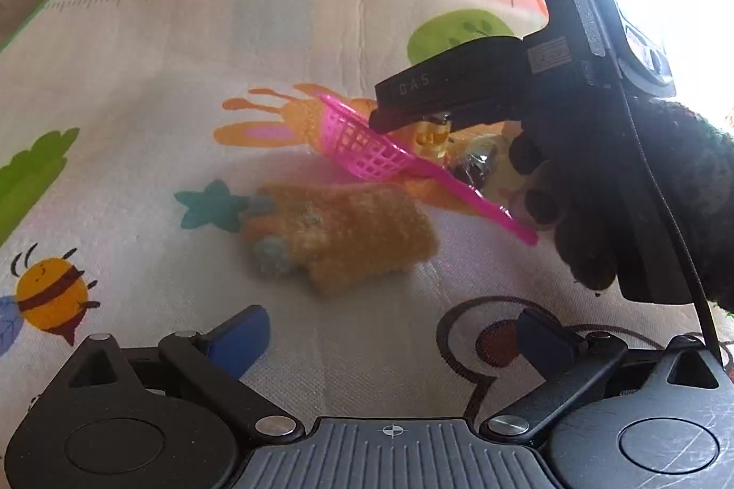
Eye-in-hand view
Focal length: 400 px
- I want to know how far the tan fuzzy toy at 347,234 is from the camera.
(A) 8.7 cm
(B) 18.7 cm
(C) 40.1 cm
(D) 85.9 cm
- (B) 18.7 cm
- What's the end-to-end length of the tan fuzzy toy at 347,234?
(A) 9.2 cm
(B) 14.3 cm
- (A) 9.2 cm
